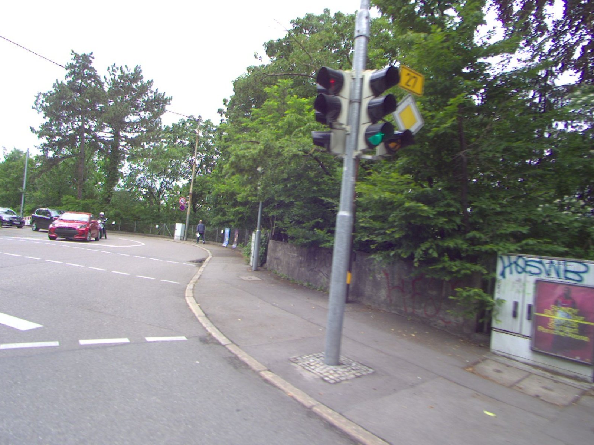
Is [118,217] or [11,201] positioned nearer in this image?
[118,217]

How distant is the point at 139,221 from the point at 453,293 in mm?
38336

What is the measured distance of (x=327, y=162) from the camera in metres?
9.33

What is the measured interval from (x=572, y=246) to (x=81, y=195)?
44.5 meters

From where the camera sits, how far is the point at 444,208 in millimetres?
5761

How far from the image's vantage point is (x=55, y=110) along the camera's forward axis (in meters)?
32.1

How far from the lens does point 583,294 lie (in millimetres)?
4603

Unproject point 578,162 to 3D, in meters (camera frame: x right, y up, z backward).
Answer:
(4.22, 0.86, -5.75)

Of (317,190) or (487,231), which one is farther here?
(317,190)

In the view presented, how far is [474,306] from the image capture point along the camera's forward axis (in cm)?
580

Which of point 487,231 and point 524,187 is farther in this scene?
point 524,187

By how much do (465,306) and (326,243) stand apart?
4.02 m

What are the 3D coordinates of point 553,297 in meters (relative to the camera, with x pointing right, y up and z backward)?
(3.26, -0.92, -4.82)

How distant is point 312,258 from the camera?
9.47 meters

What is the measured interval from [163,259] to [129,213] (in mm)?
25148

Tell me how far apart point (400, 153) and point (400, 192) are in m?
2.04

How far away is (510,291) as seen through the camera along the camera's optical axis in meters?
5.17

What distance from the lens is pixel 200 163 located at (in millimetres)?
34968

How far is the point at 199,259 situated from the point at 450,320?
11469 mm

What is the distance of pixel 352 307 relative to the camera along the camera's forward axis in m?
7.34

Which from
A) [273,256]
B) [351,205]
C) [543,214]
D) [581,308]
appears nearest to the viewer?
[351,205]

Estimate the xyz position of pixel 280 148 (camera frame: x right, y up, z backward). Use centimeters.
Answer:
(-38, 165, -847)

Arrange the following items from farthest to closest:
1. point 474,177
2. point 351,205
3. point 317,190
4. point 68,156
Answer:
1. point 68,156
2. point 317,190
3. point 474,177
4. point 351,205
